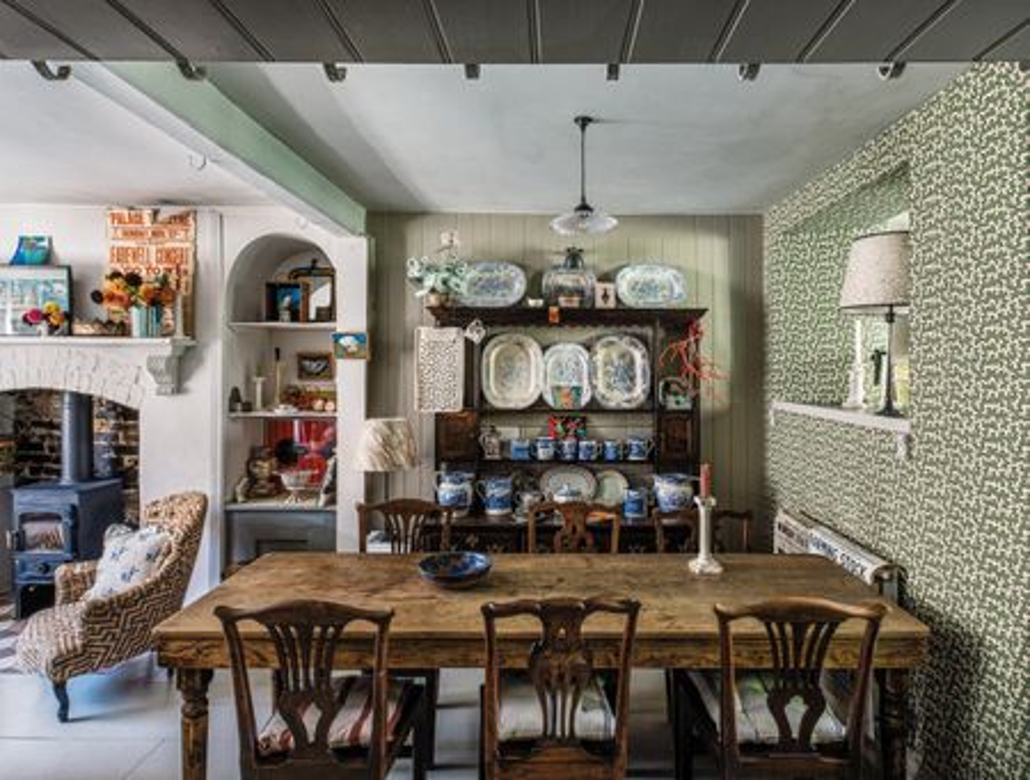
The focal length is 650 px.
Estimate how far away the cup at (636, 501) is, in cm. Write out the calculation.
Opposite edges: (635, 487), (635, 519)
True size ~ 18.5 cm
Size in pixels = 519 - 487 = 32 px
Distance from the camera = focal length * true size / size in pixels = 650 * 18.5 / 32 = 375.8 cm
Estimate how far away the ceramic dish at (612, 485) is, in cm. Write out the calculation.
Opposite edges: (612, 468), (612, 505)
True size ~ 22.9 cm
Size in pixels = 505 - 468 = 37 px
Distance from the camera = focal length * true size / size in pixels = 650 * 22.9 / 37 = 402.3 cm
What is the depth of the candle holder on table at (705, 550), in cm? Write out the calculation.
Opposite edges: (700, 496), (706, 575)
True size ~ 31.4 cm
Size in pixels = sqrt((706 - 700)**2 + (575 - 496)**2) = 79 px
Distance from the camera = focal length * true size / size in pixels = 650 * 31.4 / 79 = 258.4 cm
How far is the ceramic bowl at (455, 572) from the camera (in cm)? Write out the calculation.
Opposite edges: (418, 567), (492, 567)
True size ~ 27.2 cm
Size in pixels = 492 - 418 = 74 px
Distance from the camera = focal length * true size / size in pixels = 650 * 27.2 / 74 = 238.9 cm
